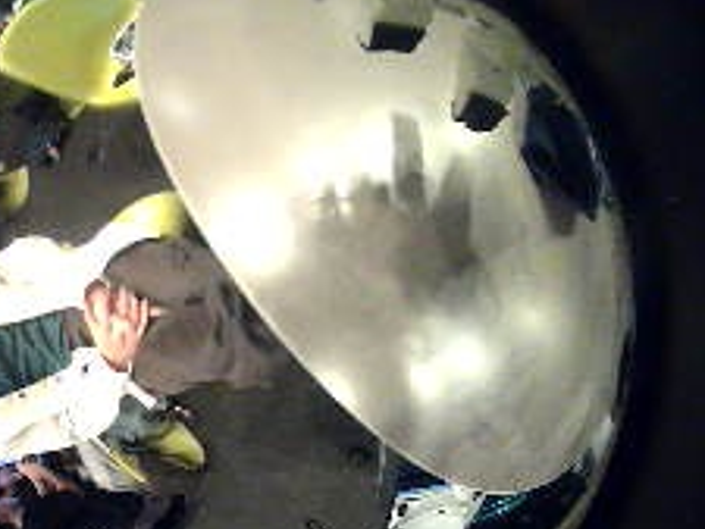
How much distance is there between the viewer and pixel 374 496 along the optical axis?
97.3 centimetres

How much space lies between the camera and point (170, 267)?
0.33 meters

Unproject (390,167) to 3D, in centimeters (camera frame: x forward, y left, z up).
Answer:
(14.5, -2.5, 5.5)

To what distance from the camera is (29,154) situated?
0.61m

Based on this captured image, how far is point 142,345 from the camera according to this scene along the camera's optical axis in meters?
0.26

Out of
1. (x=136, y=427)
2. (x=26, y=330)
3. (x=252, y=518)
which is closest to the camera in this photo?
(x=26, y=330)

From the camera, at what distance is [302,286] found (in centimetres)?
14.1

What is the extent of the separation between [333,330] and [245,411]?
1.10m

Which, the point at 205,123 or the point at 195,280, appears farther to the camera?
the point at 195,280

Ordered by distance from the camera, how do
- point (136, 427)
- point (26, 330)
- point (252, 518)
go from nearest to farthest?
point (26, 330) → point (136, 427) → point (252, 518)

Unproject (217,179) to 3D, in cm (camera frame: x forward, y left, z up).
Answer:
(13.4, 7.9, 5.9)

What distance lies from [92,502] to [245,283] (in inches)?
48.46

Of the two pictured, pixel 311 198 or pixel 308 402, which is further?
pixel 308 402

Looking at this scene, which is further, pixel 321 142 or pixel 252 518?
pixel 252 518

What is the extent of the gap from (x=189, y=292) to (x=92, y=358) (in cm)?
27.2

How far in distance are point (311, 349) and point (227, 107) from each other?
0.557ft

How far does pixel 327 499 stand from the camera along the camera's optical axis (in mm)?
952

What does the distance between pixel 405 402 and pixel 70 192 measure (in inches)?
75.45

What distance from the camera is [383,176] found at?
0.476 feet

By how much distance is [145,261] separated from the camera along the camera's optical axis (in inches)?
12.17

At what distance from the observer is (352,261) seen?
0.14 metres

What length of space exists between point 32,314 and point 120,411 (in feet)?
2.44

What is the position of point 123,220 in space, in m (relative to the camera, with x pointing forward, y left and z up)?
(0.370, 0.498, 0.138)
